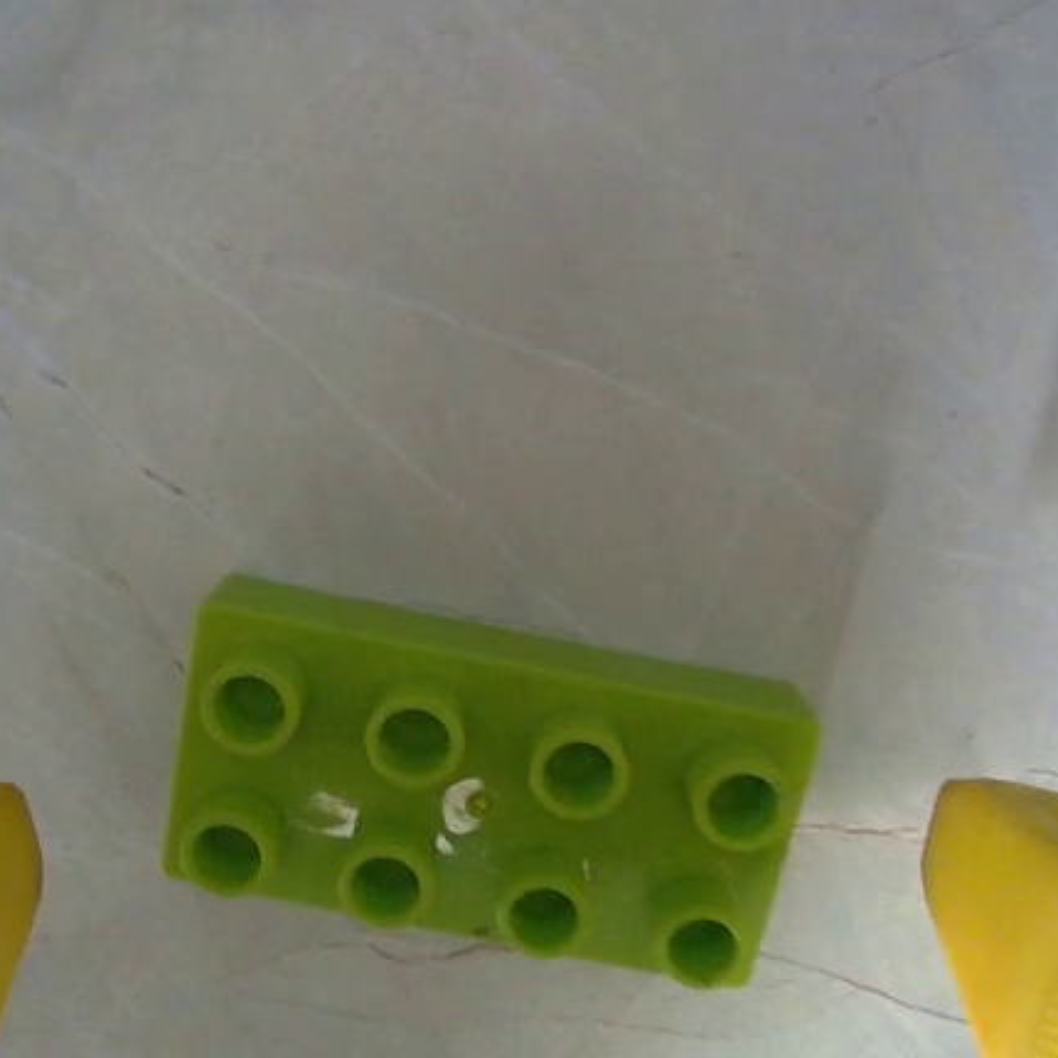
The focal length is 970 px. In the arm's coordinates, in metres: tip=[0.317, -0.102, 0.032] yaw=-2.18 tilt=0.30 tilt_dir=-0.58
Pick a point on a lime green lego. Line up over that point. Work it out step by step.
Lime green lego: pixel (537, 793)
Going straight down, the gripper lands at: (478, 818)
Error right in the image ≈ 0.006 m
Error up in the image ≈ 0.004 m
Image right, in the arm's axes = (cos(yaw), sin(yaw)) = (cos(-2.18), sin(-2.18)) = (-0.572, -0.820)
Image up, in the arm's axes = (-sin(yaw), cos(yaw)) = (0.820, -0.572)
Move = error right * image right + error up * image up = 0.006 * (-0.572, -0.820) + 0.004 * (0.820, -0.572) = (0.000, -0.007) m
Target = tip + move = (0.317, -0.102) + (0.000, -0.007) = (0.317, -0.109) m
Length of the move = sqrt(0.000^2 + (-0.007)^2) = 0.007 m
Lined up before moving (within 0.02 m)? 0.007 < 0.02, so yes
